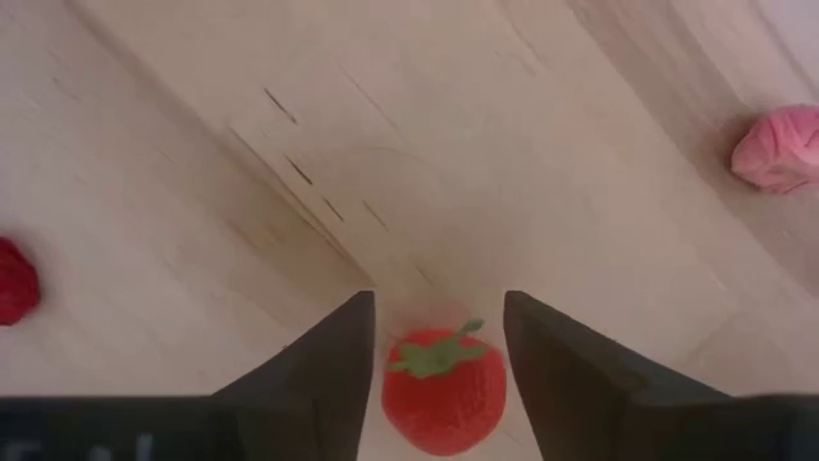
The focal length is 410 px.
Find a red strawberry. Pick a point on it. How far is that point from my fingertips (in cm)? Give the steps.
Where the fingertips would meet: pixel (445, 302), depth ≈ 10.9 cm
Red strawberry: pixel (445, 383), depth ≈ 11.2 cm
Forward = object depth - fingertip depth = 11.2 - 10.9 = 0.3 cm
Right of the fingertips ≈ 0.1 cm
Down from the fingertips ≈ 2.3 cm
Straight-line distance = √(forward² + right² + down²) = √(0.3² + 0.1² + 2.3²) = 2.3 cm
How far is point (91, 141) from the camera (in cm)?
12.7
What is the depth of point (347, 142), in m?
0.136
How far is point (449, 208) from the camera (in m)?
0.143
